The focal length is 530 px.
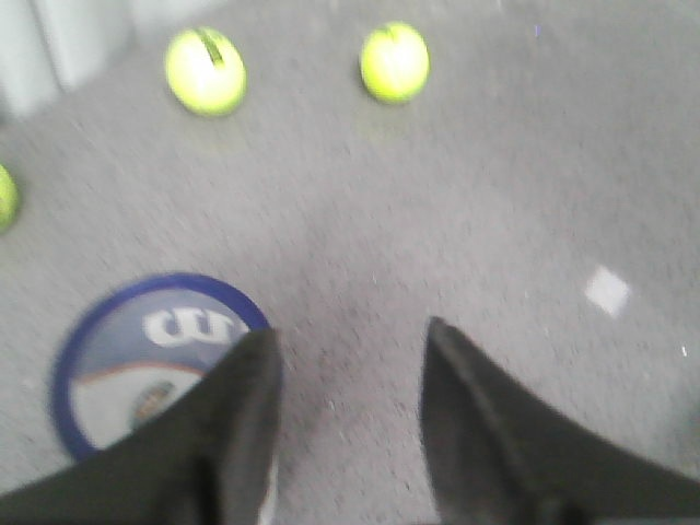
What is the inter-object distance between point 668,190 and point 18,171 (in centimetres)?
61.2

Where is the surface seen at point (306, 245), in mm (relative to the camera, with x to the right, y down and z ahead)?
(-38, 6, 458)

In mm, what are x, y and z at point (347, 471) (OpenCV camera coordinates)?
(-3, 161, 373)

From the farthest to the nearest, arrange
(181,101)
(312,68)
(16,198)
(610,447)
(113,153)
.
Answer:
(312,68)
(181,101)
(113,153)
(16,198)
(610,447)

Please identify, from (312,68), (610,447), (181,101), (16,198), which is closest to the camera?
(610,447)

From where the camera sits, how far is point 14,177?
1.469 feet

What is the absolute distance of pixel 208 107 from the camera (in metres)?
0.477

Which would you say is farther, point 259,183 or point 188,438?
point 259,183

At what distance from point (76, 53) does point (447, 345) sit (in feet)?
1.598

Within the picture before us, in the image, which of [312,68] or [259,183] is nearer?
[259,183]

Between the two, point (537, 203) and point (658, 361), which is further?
point (537, 203)

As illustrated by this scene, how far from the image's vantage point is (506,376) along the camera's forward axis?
0.305ft

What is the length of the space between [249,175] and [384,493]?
0.283 m

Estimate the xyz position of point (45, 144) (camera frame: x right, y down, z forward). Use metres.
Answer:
(-0.264, -0.081, 0.467)

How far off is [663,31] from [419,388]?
587 millimetres

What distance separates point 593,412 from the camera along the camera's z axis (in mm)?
422

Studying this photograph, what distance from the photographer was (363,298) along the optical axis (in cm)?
44.1

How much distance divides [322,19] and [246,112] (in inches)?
6.41

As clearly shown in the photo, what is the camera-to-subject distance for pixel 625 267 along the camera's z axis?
0.497m

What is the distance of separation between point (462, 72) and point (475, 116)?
0.209ft

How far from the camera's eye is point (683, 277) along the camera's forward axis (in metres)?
0.501

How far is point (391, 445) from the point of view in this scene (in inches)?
15.19

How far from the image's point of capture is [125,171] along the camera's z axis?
0.467 m
